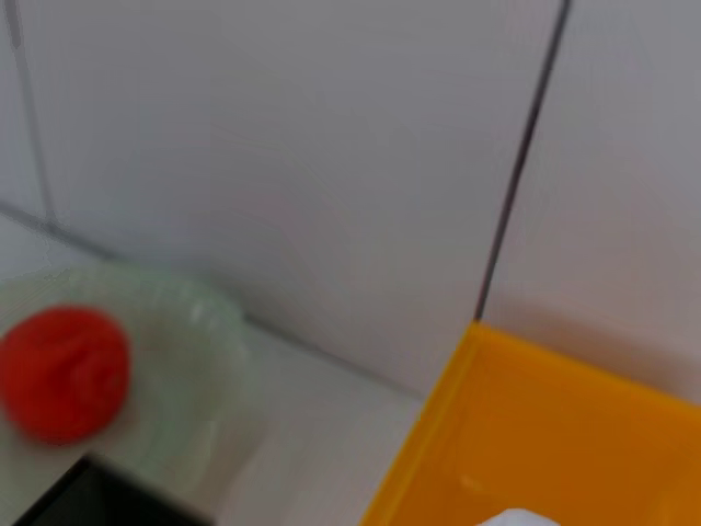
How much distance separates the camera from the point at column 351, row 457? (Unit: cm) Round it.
44
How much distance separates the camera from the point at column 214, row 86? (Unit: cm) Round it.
45
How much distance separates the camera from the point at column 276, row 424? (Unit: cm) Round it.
46
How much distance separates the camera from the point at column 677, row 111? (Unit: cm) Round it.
31
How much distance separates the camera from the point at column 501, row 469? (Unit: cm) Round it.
42
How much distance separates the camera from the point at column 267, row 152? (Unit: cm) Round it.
45
